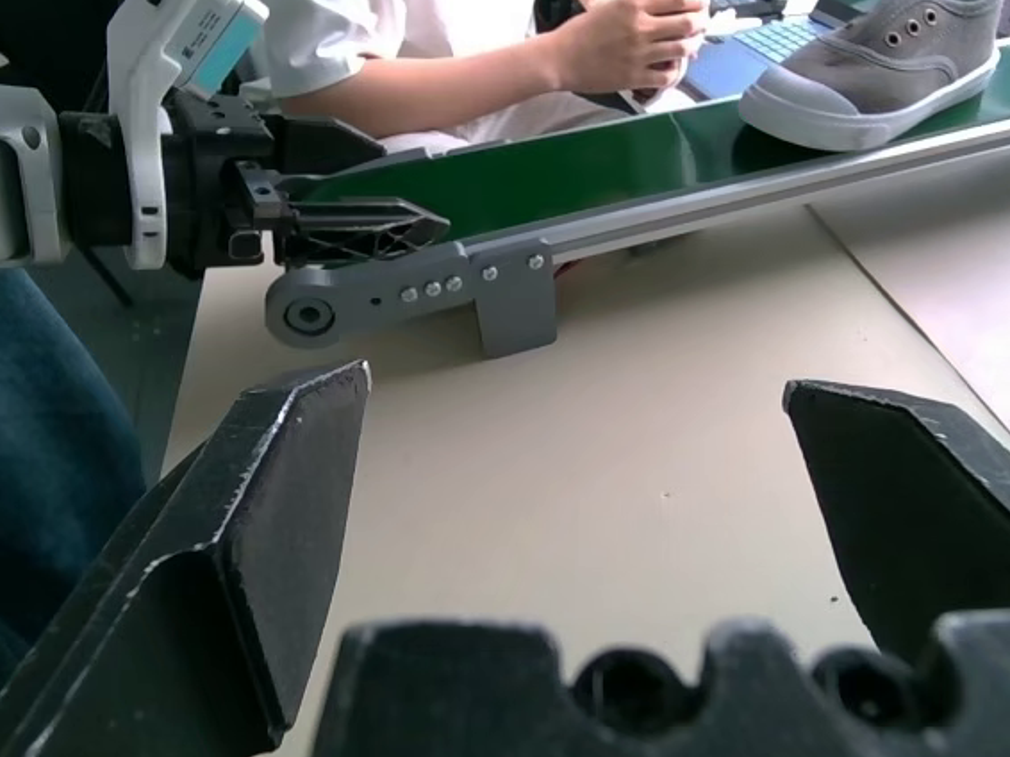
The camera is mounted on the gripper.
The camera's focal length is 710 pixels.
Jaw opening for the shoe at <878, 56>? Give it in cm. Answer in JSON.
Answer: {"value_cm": 5.8}
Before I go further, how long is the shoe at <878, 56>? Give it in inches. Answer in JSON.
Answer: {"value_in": 5.1}
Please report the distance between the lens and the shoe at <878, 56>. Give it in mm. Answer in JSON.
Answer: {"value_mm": 329}
